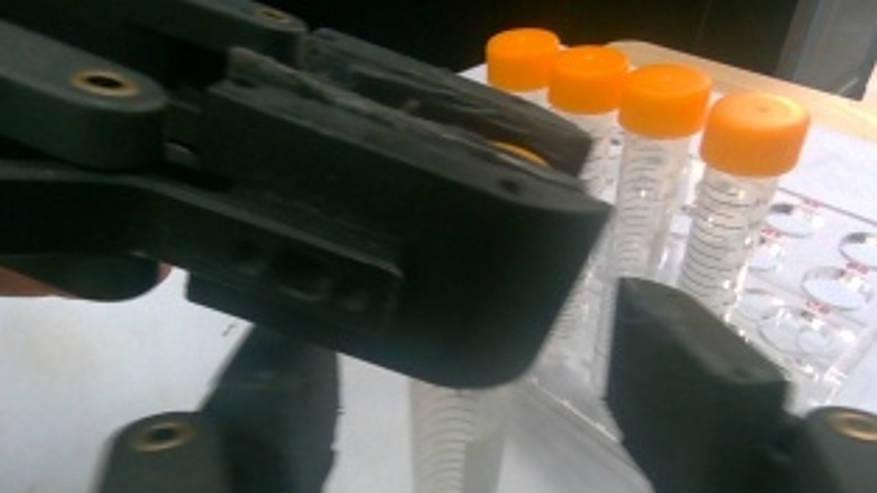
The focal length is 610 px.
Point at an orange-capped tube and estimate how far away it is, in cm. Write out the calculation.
Pixel: (525, 46)
Endpoints: (488, 60), (553, 60)
Apparent span = 553 - 488 = 65 px
Real span: about 1.8 cm
Depth = focal length * real span / apparent span = 610 * 1.8 / 65 = 16.9 cm
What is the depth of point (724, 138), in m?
0.133
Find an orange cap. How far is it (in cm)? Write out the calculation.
Pixel: (755, 133)
Endpoints: (709, 123), (799, 146)
Apparent span = sqrt((799 - 709)^2 + (146 - 123)^2) = 93 px
Real span: about 1.9 cm
Depth = focal length * real span / apparent span = 610 * 1.9 / 93 = 12.5 cm
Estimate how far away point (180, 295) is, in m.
0.292
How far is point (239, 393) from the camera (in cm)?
7.5
